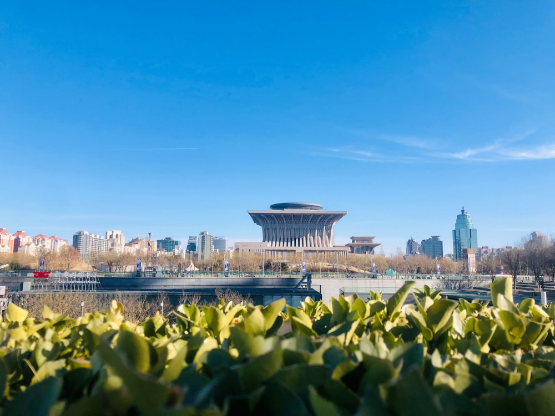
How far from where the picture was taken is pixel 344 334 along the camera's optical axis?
1.70m

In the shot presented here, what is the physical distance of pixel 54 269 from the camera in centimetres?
5091

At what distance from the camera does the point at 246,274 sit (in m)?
36.8

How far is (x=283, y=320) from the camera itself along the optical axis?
2.22 metres

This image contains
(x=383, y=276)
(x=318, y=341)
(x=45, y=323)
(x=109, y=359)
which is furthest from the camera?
(x=383, y=276)

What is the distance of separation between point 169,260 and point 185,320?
207ft

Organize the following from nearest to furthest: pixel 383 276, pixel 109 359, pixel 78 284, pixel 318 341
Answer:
pixel 109 359 → pixel 318 341 → pixel 78 284 → pixel 383 276

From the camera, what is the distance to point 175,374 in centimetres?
119

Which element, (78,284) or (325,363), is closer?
(325,363)

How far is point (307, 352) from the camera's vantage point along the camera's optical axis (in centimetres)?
124

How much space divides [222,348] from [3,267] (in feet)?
176

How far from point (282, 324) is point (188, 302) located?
22.5 meters

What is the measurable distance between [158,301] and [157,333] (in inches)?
814

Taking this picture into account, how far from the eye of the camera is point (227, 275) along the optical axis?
3594 cm

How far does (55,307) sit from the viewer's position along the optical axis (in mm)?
16984

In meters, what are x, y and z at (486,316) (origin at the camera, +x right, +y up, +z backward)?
(1.43, -0.74, -2.61)

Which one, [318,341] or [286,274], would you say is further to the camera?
[286,274]

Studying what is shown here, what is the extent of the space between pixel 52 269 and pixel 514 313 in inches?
2308

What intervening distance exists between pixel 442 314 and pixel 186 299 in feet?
74.2

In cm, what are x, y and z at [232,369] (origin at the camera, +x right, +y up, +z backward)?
(-13, -48, -114)

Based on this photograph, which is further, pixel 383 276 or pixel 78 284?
pixel 383 276

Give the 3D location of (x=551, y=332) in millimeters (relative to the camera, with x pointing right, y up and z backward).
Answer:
(1606, -729, -2234)

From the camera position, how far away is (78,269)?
180 ft
